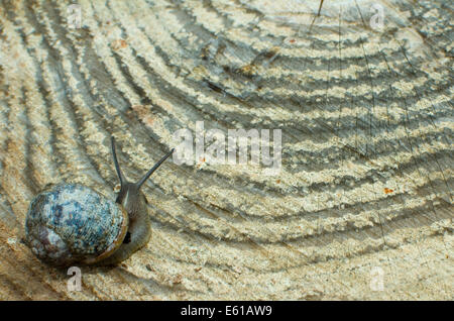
Query: What's the camera depth reading for the snail shell at x=89, y=222, in mm? No need to be exact. Number only.
Result: 200
Query: How far into the scene is the spot at x=328, y=226, counting from the camera, in mm? No need to be exact. Number only.
Result: 202
Query: Please determine how far apart the spot at x=328, y=226 and the snail shell at x=89, y=222 are. Report lengths in mm. No need to be exact. Number only.
Result: 64
Query: Camera distance of the spot at x=153, y=186, in mm? No need to be exact. Number only.
Result: 212
Query: In this picture, how far from the camera is the spot at x=101, y=175, in mm? No need to be exact. Number only.
Result: 214
